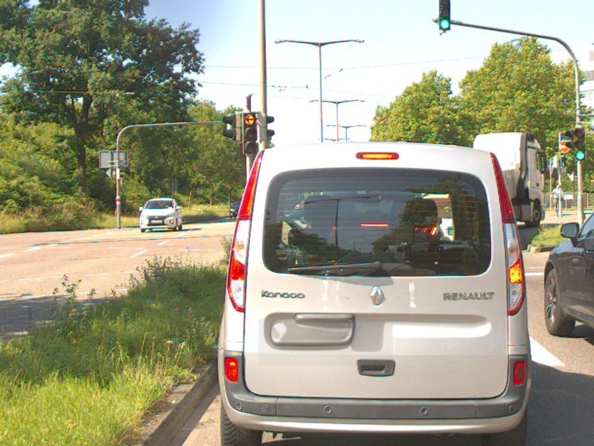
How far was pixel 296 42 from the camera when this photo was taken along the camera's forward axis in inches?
2350

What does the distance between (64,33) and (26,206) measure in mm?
19376

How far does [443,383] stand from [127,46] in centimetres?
6644

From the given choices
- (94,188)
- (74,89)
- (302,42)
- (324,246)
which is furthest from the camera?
(94,188)

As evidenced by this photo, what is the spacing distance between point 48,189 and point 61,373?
5299 centimetres

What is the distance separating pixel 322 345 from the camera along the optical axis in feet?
17.1

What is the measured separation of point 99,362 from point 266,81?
55.7ft

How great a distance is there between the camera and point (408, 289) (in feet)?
17.4

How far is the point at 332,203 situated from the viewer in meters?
7.06

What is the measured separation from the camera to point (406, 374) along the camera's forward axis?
5277mm

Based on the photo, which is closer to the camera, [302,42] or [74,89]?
[302,42]

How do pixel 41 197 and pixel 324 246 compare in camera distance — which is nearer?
pixel 324 246

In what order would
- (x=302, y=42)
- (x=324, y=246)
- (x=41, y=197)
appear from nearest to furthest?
1. (x=324, y=246)
2. (x=41, y=197)
3. (x=302, y=42)

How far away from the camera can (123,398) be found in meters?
6.52

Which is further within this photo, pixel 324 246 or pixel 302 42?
pixel 302 42

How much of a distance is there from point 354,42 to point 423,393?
182 ft

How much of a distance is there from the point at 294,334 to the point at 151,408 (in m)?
1.37

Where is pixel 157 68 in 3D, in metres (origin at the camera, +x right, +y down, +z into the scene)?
(-10.03, -10.62, 73.54)

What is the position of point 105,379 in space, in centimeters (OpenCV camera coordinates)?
(-132, 104, 714)

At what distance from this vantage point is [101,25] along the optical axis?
229 feet

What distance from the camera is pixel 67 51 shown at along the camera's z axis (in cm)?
7264

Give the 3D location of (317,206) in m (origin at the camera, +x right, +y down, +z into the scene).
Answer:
(0.14, -0.11, 7.06)

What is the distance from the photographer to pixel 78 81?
228 ft
